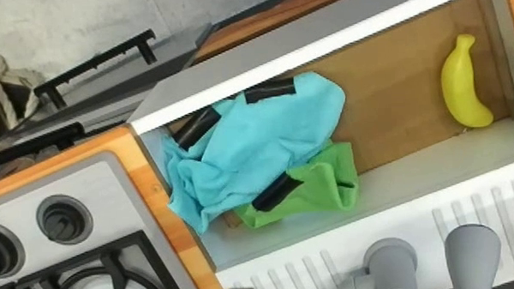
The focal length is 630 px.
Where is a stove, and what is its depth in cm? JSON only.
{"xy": [38, 282], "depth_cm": 58.9}
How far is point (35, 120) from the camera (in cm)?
95.3
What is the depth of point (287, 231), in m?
0.624
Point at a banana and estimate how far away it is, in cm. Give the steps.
Position in the image: (465, 106)
Edge pixels: (454, 47), (472, 126)
Size in pixels = sqrt((472 - 454)**2 + (126 - 47)**2) = 81 px
Real size ~ 7.5 cm
Distance = focal length * real size / size in pixels = 630 * 7.5 / 81 = 58.3 cm
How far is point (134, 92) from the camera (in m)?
0.763
